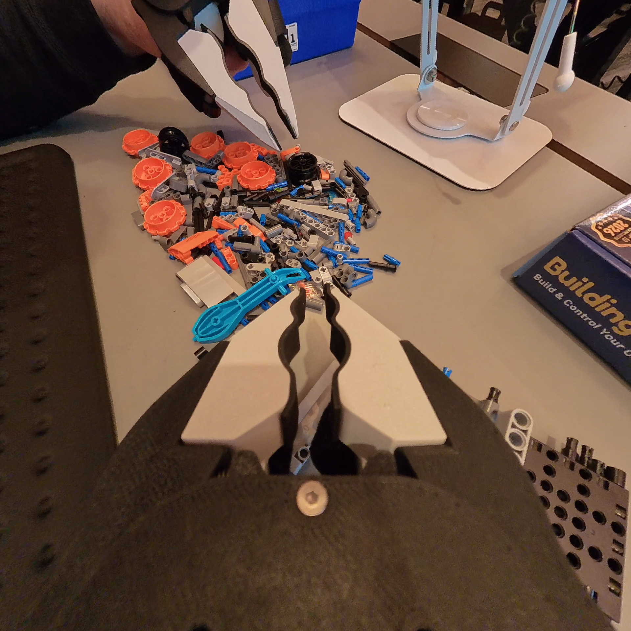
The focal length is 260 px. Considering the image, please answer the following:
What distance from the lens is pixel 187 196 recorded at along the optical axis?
25.8 cm

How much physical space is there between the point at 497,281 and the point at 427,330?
0.08 meters

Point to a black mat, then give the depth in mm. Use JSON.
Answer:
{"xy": [37, 273], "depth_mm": 209}

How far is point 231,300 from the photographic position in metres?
0.20

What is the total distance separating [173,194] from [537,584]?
327 mm

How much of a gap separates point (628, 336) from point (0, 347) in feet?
1.35

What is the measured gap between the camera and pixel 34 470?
146mm

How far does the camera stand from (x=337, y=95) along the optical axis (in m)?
0.37

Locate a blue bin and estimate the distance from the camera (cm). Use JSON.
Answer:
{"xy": [321, 27], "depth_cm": 40.0}

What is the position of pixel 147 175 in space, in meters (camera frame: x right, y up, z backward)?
(-0.177, 0.148, -0.279)

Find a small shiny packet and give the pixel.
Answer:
(310, 288)

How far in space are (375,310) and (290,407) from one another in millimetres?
155

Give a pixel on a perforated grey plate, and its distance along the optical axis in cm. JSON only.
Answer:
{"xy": [580, 512], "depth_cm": 13.2}

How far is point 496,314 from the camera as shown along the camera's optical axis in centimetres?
21.0

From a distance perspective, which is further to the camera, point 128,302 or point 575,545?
point 128,302

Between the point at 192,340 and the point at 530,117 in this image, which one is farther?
the point at 530,117

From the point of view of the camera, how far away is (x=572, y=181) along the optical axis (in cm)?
28.1

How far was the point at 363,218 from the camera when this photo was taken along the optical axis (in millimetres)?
258

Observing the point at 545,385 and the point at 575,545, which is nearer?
the point at 575,545

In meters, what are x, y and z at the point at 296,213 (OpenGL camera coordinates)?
(-0.018, 0.095, -0.246)

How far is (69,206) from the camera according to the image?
0.26m
